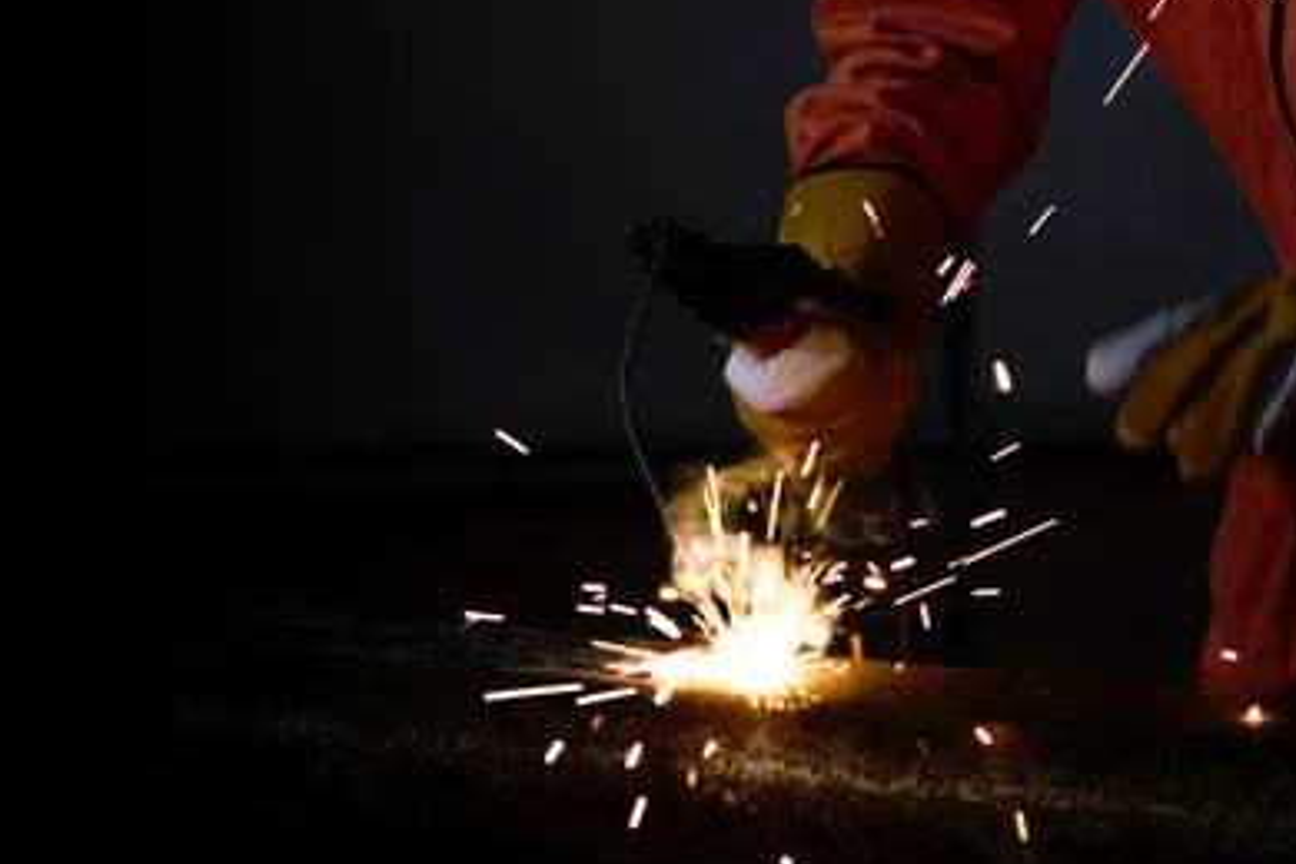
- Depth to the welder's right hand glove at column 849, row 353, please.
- Depth: 7.0 ft.
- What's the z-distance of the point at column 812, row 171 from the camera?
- That's 7.3 ft.
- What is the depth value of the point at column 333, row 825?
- 6.7 ft from the camera.
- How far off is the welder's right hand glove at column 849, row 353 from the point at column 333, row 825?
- It comes to 1.3 ft.
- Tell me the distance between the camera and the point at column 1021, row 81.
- Somewhere near 7.3 ft.
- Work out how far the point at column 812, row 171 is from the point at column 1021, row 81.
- About 0.5 ft, straight-line.
